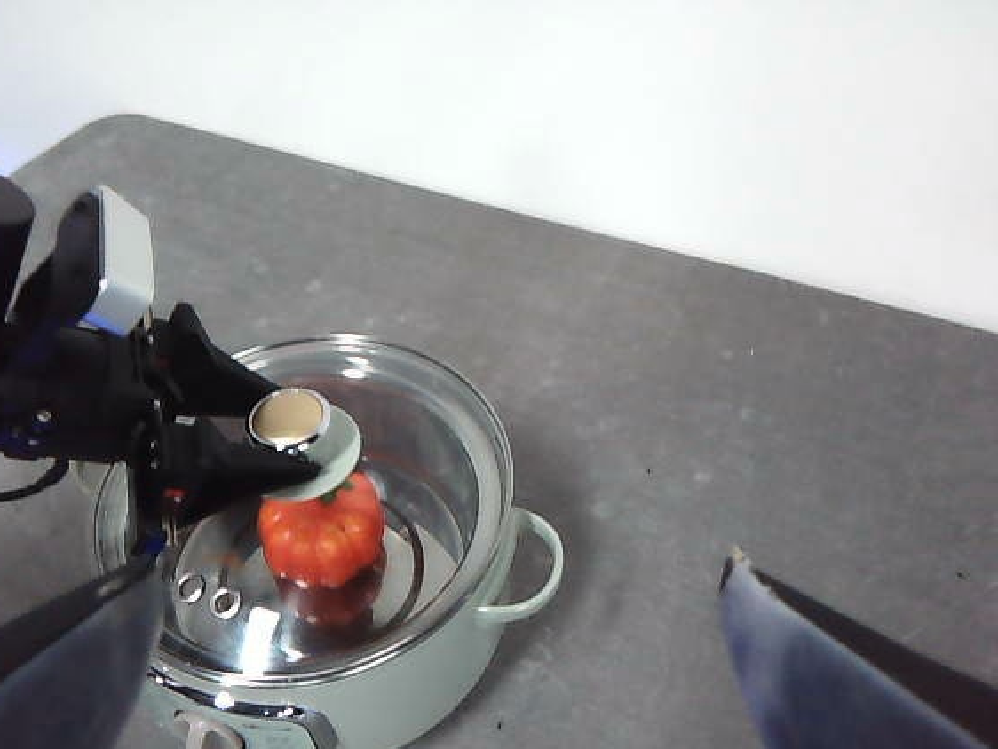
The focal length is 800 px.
Which side, right or left, should the arm veer to avoid clipping the pot at (274, 675)?
=> Right.
Seen from the wrist camera, should the robot steer its gripper right or left to approach the lid at (380, 613)?
=> Left.
Which direction in the picture, left or right, would the lid at (380, 613) travel if it were pushed directly toward the gripper?
=> Right.
